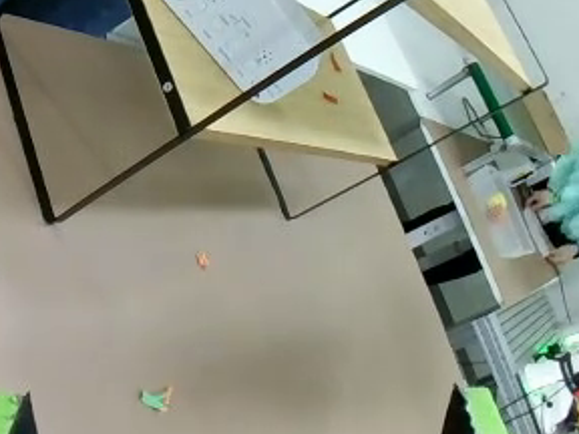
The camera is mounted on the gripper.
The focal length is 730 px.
Q1. Which has more distance from the camera: the point at [543, 254] or the point at [397, 105]?
A1. The point at [543, 254].

Q2. i need the depth for the point at [252, 274]
A2. Approximately 31 inches.

Q3. Tell me the distance from the viewpoint to the point at [290, 372].
A3. Approximately 30 inches.

Q4. What's the camera depth reading for the point at [139, 362]?
A4. Approximately 23 inches.

Q5. how far is the point at [543, 254] from the point at [252, 274] in real life
A5. Approximately 76 inches.

Q6. Looking at this photo, what's the depth of the point at [411, 424]?
A6. Approximately 38 inches.

Q7. The point at [139, 362] is how far from the point at [290, 372]?
A7. Approximately 9 inches.

